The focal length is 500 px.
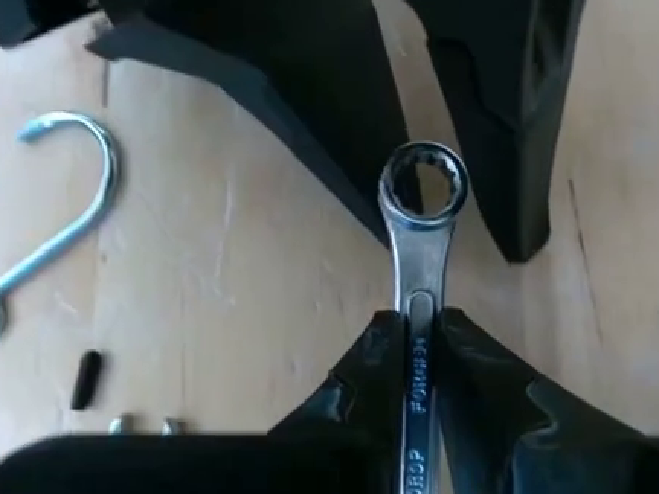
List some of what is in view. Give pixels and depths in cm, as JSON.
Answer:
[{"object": "loose silver hook", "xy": [72, 234], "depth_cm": 15.2}, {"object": "small silver wrench", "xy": [414, 288], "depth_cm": 10.2}]

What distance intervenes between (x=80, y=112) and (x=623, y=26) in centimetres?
16.0

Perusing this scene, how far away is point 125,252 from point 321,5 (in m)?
0.090

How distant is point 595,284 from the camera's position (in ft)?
0.375

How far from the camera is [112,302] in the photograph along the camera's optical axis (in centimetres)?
14.5

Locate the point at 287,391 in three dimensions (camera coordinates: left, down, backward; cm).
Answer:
(1.1, 3.7, -12.8)

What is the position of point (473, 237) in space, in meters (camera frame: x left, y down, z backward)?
(-0.037, -0.003, -0.124)

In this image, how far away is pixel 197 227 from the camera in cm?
14.3

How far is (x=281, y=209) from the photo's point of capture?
138mm

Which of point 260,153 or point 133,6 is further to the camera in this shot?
point 260,153

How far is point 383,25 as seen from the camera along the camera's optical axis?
0.142 m

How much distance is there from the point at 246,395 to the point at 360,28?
3.70 inches

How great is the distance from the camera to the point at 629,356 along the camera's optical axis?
0.359 feet

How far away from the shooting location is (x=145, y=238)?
0.147 m

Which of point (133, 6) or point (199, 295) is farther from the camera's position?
point (199, 295)

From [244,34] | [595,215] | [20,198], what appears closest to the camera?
[244,34]

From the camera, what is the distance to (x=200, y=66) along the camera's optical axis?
9.5 centimetres

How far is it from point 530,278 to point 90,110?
0.461 feet
